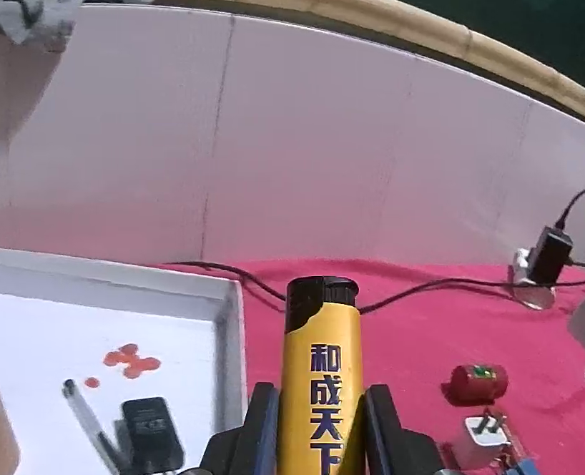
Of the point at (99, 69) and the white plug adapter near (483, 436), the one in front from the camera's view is the white plug adapter near (483, 436).
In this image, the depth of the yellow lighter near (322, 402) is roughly 0.11 metres.
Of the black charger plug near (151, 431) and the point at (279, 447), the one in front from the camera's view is the point at (279, 447).
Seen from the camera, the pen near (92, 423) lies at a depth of 0.23 metres.
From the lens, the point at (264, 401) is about 0.11 metres away.
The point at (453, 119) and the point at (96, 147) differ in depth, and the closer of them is the point at (96, 147).
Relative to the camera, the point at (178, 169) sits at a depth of 0.40 metres.
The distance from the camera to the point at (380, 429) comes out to 0.09 metres.
